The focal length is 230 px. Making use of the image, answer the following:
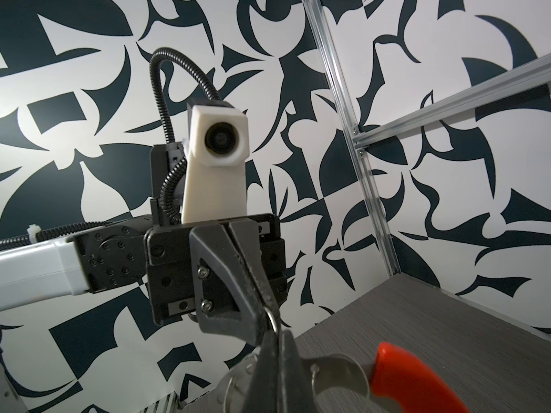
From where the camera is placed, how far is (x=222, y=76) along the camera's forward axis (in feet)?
2.026

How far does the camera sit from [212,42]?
1.993 ft

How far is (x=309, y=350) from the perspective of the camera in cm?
56.5

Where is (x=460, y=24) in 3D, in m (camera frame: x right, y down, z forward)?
(0.300, -0.275, 0.370)

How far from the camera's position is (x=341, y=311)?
0.647m

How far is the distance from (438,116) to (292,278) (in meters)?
0.518

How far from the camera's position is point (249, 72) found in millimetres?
634

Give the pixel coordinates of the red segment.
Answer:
(412, 379)

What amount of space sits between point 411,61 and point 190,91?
0.513 meters

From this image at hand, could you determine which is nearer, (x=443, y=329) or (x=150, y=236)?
(x=150, y=236)

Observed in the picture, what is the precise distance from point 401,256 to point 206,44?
2.618 feet

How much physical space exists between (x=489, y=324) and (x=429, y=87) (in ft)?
1.487

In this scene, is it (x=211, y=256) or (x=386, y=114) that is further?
(x=386, y=114)

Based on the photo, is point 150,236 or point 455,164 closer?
point 150,236

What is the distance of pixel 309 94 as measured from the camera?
2.229 feet

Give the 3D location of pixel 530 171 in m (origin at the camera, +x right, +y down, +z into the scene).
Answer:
(0.404, -0.052, 0.356)

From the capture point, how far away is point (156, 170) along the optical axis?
227 millimetres

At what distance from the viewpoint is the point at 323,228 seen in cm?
71.1
